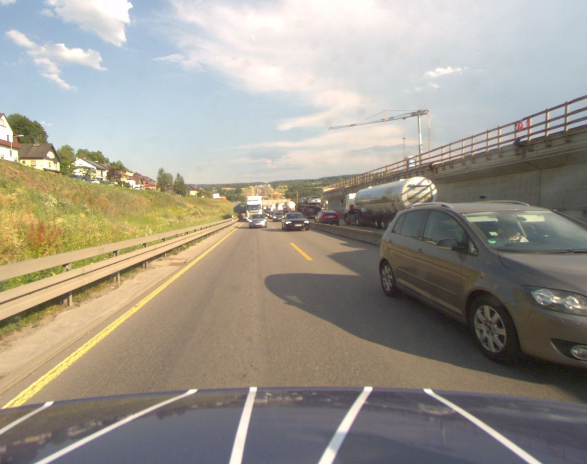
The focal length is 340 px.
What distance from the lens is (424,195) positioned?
21399 mm

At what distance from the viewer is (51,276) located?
15.5 ft

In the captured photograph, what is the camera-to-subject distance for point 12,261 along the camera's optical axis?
787cm

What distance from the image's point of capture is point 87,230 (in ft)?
40.0

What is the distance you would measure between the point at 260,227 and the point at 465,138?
1910 cm

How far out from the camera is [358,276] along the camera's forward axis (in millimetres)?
8778

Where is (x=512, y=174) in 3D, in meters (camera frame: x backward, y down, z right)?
(-23.42, -3.67, 13.72)

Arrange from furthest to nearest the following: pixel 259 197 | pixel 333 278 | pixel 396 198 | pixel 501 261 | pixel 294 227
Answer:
pixel 259 197, pixel 294 227, pixel 396 198, pixel 333 278, pixel 501 261

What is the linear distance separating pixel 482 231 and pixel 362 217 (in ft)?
80.5

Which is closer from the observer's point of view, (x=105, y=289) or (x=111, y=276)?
(x=111, y=276)

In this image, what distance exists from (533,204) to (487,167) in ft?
12.1

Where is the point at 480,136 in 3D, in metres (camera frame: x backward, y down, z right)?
(-24.57, -6.56, 12.44)

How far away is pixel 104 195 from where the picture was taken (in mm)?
35730

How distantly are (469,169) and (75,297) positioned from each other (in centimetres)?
2697

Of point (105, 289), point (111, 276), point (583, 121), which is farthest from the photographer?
point (583, 121)

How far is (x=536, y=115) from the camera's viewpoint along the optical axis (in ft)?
65.4

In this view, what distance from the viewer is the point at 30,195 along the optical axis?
17778 millimetres

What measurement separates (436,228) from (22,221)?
424 inches

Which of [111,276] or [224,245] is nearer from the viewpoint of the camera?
[111,276]

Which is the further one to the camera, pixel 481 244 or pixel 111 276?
pixel 111 276

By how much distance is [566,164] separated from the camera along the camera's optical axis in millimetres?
19290

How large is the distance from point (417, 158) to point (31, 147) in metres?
82.8

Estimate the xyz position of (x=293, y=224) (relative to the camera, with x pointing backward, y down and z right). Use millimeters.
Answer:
(-26864, -621, -182)
